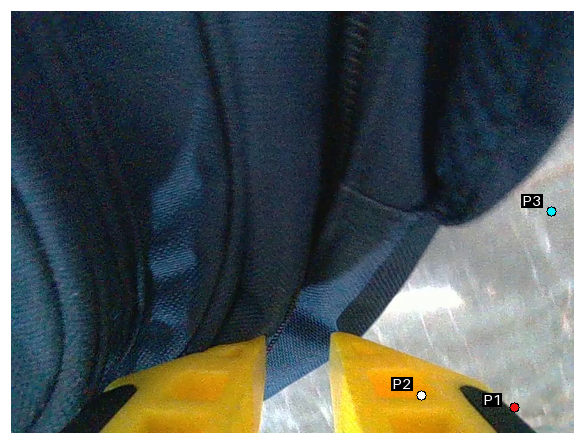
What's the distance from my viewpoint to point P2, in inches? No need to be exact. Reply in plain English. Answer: The depth of point P2 is 3 in.
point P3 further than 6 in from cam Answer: No.
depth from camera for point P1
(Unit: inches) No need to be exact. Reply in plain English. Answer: Point P1 sits 5 in from the camera.
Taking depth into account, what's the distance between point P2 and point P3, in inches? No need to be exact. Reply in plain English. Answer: The distance from point P2 to point P3 is 3 in.
